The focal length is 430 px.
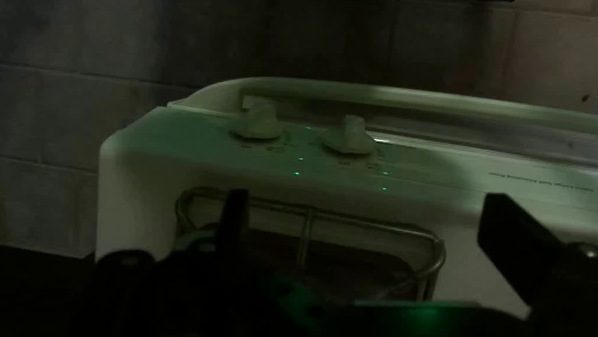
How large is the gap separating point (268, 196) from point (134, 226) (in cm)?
12.2

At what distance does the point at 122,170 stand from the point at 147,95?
1004 millimetres

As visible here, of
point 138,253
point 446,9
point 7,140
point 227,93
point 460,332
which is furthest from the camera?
point 7,140

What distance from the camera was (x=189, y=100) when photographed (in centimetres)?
46.3

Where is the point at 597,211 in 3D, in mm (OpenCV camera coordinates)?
(235, 34, 350)

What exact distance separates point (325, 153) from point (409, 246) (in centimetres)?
10.5

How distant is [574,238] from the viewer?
1.081 ft

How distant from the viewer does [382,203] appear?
33.6 cm

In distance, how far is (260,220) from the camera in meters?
0.352

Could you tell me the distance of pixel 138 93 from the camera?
1283 mm

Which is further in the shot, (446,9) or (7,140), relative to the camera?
(7,140)

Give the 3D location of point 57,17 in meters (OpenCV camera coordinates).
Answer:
(-0.730, -0.456, 1.269)

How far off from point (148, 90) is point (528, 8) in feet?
3.473

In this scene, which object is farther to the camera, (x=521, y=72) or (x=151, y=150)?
(x=521, y=72)

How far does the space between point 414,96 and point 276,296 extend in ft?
1.312

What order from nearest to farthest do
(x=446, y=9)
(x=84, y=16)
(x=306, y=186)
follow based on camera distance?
(x=306, y=186) < (x=446, y=9) < (x=84, y=16)

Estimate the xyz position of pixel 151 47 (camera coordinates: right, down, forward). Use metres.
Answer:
(-0.431, -0.354, 1.241)

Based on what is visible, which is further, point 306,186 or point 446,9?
point 446,9

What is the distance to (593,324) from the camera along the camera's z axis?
0.084m

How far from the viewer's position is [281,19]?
116.8 cm

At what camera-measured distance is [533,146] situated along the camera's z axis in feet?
1.517

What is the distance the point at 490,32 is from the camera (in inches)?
44.21

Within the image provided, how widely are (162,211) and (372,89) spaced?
0.807ft
